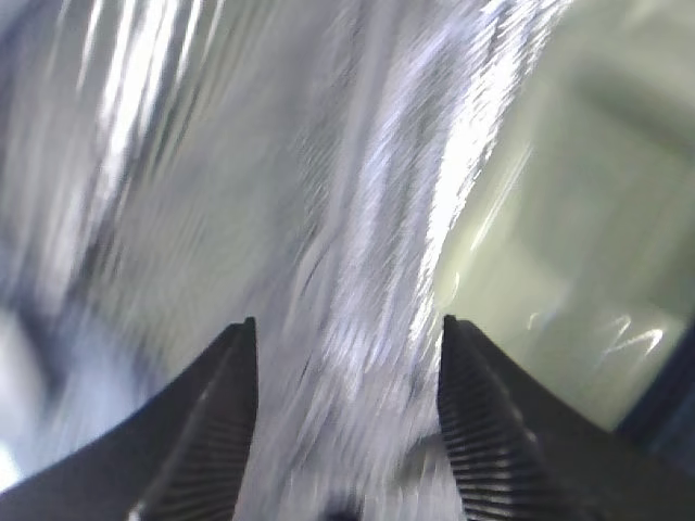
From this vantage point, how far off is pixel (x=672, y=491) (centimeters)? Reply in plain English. From the viewpoint of this photo, pixel (x=672, y=491) is 6.0cm away.
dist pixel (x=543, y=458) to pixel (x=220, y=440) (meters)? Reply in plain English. Straight-line distance, pixel (x=543, y=458) to pixel (x=220, y=440): 0.052m.
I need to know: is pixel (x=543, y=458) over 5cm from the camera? yes
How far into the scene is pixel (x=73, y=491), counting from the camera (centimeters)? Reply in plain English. The distance between the lens and pixel (x=73, y=491) is 6.0cm.
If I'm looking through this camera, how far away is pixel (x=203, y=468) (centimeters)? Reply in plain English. The distance from the camera to pixel (x=203, y=468) is 8.0cm.
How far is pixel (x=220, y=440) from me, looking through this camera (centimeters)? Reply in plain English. In this image, the depth of pixel (x=220, y=440) is roughly 9.0cm.
